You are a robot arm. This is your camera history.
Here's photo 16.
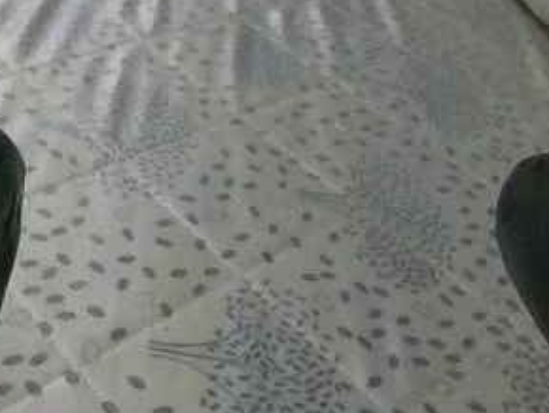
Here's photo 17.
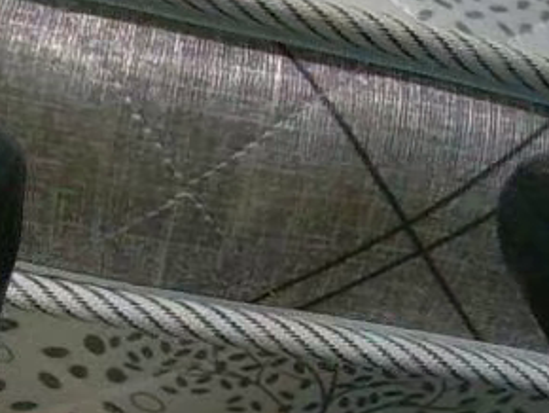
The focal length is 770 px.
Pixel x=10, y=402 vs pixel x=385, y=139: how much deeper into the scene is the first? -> ~44 mm
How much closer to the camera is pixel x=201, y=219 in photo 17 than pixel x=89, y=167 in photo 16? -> 258 mm
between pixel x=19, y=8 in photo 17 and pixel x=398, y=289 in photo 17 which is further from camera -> pixel x=398, y=289 in photo 17
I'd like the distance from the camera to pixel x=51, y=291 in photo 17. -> ~177 mm
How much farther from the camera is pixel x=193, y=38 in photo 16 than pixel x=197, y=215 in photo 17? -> 390 mm
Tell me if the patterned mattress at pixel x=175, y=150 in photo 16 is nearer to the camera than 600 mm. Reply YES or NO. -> YES
